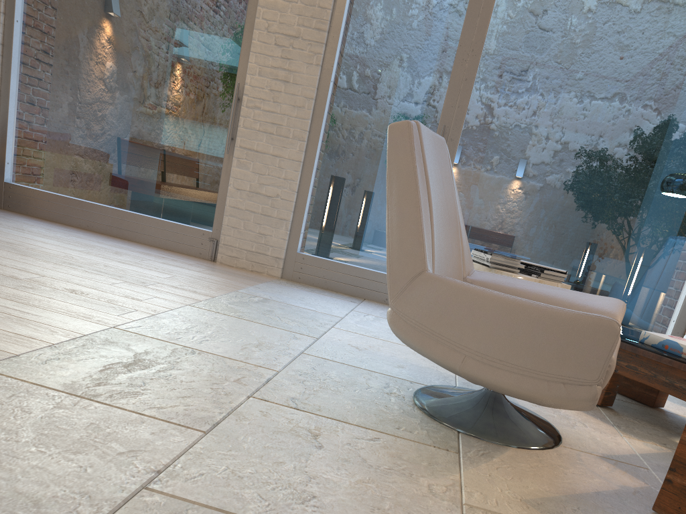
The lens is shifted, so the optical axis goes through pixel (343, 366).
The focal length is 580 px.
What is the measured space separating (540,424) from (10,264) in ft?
8.78

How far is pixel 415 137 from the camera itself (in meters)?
2.02

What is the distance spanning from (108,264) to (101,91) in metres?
1.91

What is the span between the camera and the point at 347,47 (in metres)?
4.22

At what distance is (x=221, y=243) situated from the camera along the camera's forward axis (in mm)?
4613

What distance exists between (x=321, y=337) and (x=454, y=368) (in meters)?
1.22

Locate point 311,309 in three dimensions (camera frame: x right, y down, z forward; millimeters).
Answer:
(-194, -350, 3632)

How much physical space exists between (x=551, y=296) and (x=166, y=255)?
305 centimetres

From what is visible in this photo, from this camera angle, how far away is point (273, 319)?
3.11 m

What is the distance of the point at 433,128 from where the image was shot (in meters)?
4.24

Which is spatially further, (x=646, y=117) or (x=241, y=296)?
(x=646, y=117)

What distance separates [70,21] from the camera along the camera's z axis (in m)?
4.52

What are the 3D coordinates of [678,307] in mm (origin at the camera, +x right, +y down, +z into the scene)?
(2416, -419, 4200)

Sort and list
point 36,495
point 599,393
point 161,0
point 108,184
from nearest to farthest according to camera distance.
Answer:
point 36,495
point 599,393
point 161,0
point 108,184

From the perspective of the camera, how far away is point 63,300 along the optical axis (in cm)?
254

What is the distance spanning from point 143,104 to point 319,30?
1.49 meters

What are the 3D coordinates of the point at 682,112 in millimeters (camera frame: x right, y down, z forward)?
(2293, -1711, 3947)

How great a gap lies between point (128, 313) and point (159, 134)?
8.60ft

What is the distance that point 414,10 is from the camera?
161 inches

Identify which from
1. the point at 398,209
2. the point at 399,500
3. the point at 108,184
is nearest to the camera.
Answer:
the point at 399,500

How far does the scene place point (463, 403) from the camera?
7.18 ft

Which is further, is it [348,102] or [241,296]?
[348,102]

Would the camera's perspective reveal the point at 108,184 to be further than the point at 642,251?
Yes
